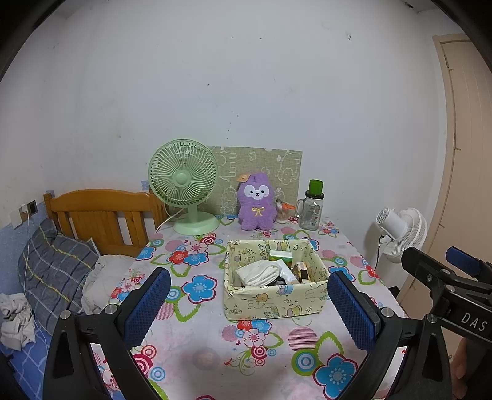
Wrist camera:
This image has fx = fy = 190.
Query: If the white floor fan @ (400,231)'s image x-coordinate (increasing rightward) were mistakenly reported using the purple plush bunny's, would the value be too small or too large?
Result: too small
Query: If the camera photo were rotated 180 degrees, which side of the green lid would the green desk fan @ (184,185) appear on: left or right?
Result: right
